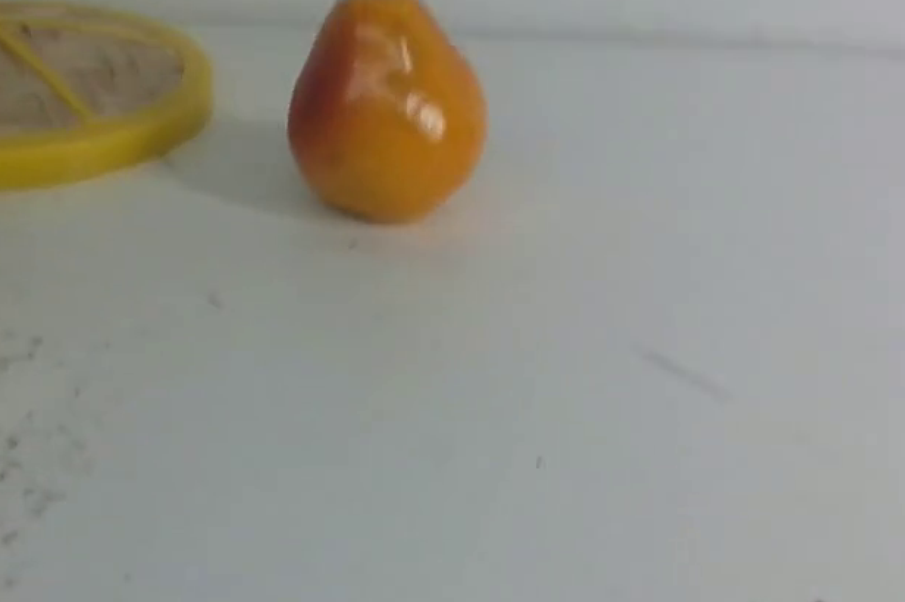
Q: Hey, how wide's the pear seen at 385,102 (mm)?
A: Just about 72 millimeters.
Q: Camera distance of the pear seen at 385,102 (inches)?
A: Roughly 19.1 inches from the viewpoint.
